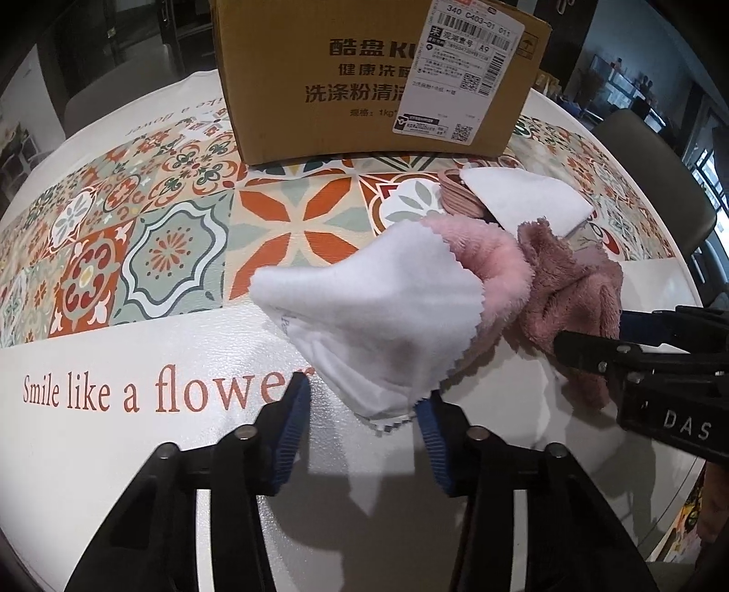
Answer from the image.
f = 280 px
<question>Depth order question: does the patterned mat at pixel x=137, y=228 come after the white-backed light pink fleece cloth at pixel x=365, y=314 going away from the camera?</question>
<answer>yes</answer>
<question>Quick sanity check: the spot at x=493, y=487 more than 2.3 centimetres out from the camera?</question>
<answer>yes</answer>
